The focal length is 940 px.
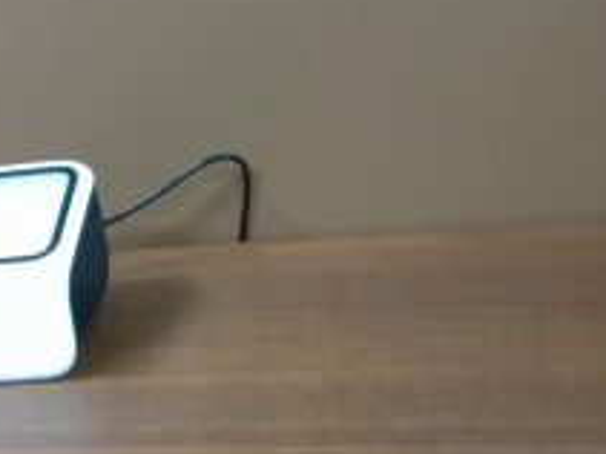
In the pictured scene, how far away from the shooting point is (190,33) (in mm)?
596

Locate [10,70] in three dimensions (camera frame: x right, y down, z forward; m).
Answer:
(-0.196, -0.104, 0.620)

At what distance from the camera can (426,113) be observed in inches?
23.71

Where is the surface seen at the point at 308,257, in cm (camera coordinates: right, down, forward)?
(0.3, 2.0, 61.5)

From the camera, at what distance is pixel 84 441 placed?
0.45 meters

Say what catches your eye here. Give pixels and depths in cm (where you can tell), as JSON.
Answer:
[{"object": "scanner", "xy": [10, 268], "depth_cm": 49.8}, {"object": "black cable", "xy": [245, 199]}]

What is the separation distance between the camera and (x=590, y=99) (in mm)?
588

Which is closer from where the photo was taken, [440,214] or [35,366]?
[35,366]

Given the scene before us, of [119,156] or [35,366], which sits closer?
[35,366]

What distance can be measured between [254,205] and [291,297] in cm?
10.0

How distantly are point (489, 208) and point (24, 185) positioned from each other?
0.30 meters

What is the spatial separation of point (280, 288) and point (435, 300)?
0.10 meters

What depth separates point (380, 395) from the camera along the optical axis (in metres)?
0.46

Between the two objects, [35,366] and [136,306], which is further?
[136,306]

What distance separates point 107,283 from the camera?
0.62m

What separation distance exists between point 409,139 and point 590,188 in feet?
0.40

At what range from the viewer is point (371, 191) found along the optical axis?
63.0cm

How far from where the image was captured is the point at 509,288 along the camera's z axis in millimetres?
541
